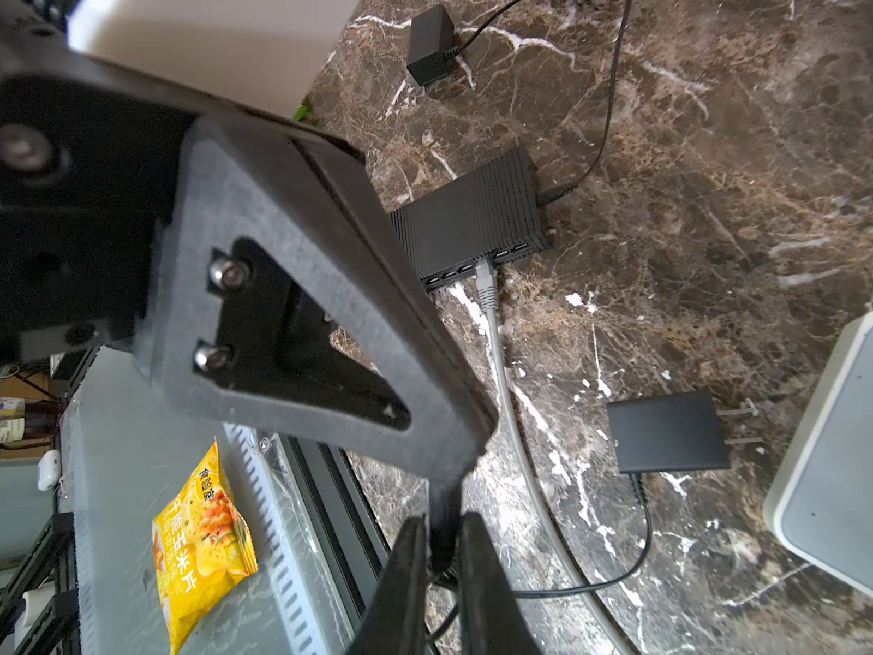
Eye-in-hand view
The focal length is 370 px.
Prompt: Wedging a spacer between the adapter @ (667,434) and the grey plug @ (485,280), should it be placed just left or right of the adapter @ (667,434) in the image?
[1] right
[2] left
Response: [2] left

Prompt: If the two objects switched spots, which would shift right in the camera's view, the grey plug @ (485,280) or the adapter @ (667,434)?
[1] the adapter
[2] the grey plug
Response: [2] the grey plug

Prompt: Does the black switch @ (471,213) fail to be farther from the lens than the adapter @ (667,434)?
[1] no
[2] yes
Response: [1] no

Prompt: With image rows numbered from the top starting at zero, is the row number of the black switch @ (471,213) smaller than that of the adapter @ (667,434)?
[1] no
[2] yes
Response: [2] yes

